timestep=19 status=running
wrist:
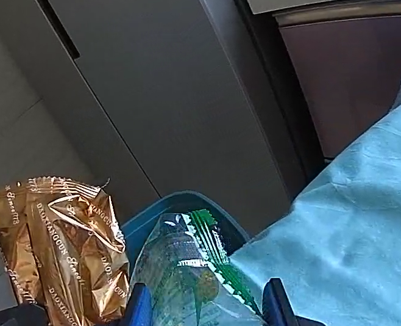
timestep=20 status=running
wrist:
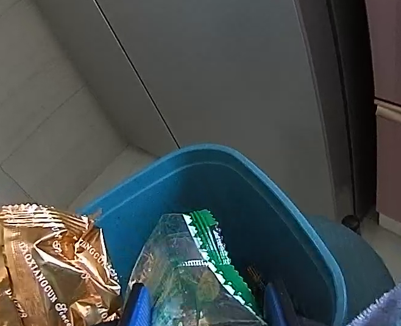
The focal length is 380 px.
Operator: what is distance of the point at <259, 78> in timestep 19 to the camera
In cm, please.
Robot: 65.5
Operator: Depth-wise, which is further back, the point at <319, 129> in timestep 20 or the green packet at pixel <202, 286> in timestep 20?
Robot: point at <319, 129> in timestep 20
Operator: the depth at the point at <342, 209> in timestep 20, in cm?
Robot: 73.4
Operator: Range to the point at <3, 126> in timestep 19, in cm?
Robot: 122.6
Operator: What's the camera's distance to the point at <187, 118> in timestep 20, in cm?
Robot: 88.7
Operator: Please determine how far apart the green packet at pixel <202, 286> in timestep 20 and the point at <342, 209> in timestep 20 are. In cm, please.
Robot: 68.5
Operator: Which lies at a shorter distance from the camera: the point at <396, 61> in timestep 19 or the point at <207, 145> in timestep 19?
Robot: point at <396, 61> in timestep 19
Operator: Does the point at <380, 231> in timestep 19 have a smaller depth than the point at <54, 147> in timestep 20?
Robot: Yes.
